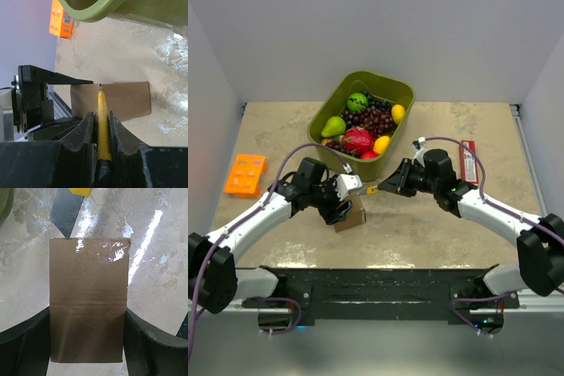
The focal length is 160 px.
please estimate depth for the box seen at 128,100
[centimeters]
25.7
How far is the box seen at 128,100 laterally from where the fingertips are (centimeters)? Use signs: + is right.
4.2
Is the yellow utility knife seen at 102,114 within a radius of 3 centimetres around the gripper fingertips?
Yes
